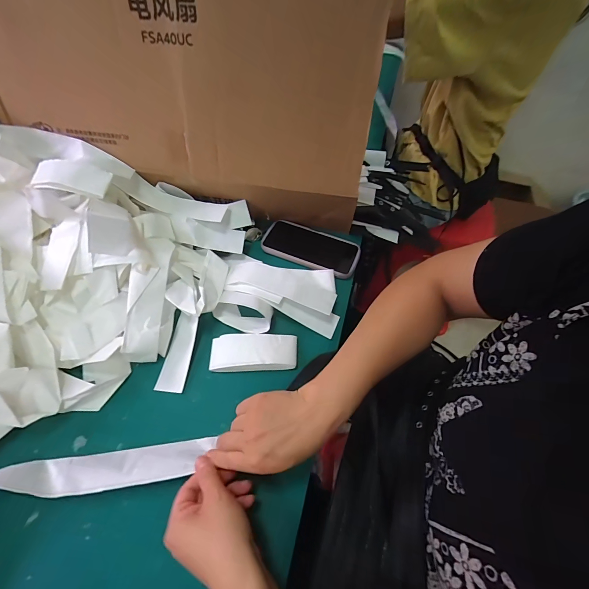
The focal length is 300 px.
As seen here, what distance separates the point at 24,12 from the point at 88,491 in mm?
621

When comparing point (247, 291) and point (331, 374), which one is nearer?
point (331, 374)

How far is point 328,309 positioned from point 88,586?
0.40 m

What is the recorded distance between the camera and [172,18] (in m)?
0.39

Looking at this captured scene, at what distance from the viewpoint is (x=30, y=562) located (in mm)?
296

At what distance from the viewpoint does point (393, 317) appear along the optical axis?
0.33 meters

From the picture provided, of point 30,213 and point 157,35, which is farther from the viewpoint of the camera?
point 30,213

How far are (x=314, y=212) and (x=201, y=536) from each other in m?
0.47

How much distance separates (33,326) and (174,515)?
30.3cm

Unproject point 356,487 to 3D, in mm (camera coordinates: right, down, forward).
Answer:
(88, 273, 423)

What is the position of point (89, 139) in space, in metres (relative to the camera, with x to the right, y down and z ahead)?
(-0.337, -0.255, 0.490)

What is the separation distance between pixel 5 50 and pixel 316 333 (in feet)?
2.04

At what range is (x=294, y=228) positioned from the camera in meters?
0.56

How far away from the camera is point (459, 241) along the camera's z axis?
36.43 inches

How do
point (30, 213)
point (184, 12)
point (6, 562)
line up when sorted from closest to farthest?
1. point (6, 562)
2. point (184, 12)
3. point (30, 213)

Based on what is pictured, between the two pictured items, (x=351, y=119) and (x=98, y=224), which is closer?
(x=98, y=224)

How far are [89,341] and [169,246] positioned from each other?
0.578 ft

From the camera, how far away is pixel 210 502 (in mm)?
281

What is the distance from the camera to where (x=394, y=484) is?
0.42 m

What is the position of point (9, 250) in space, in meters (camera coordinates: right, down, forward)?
(-0.401, -0.061, 0.419)

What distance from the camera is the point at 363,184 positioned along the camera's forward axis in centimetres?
62.0

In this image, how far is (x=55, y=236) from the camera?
435 millimetres

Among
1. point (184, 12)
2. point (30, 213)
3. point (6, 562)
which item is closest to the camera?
point (6, 562)
